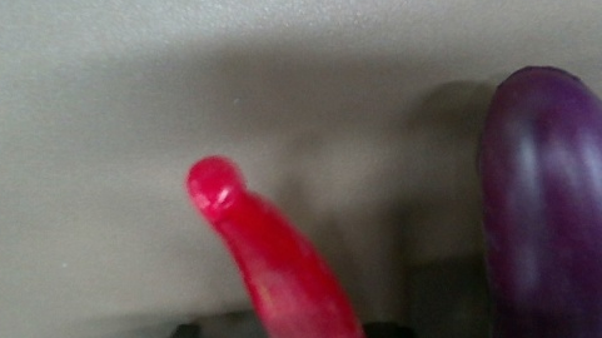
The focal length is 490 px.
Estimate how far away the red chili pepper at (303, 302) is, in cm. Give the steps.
Actual size ≈ 2.2 cm
Endpoints: (262, 323), (339, 284)
Size in pixels = √((339 - 262)² + (323 - 284)²) = 86 px
Depth = focal length · actual size / size in pixels = 490 · 2.2 / 86 = 12.5 cm
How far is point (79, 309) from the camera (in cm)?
15.0
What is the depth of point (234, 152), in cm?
13.7
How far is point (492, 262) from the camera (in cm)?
12.5
